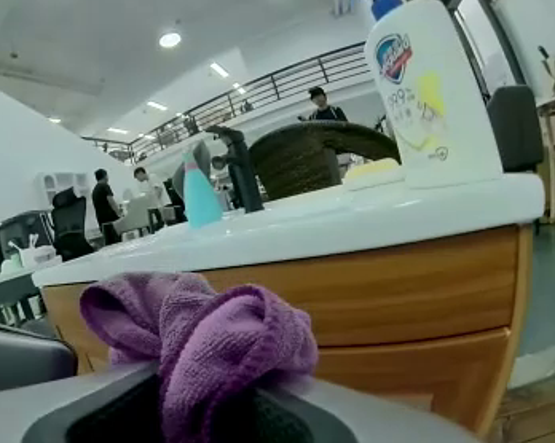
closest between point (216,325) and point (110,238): Point (216,325).
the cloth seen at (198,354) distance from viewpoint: 7.3 centimetres.
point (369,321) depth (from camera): 16.7 centimetres.
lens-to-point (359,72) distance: 534.3 centimetres.
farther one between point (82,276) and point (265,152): Point (265,152).
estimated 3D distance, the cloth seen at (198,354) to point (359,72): 660.1 centimetres.
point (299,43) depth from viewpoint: 537.3 centimetres.
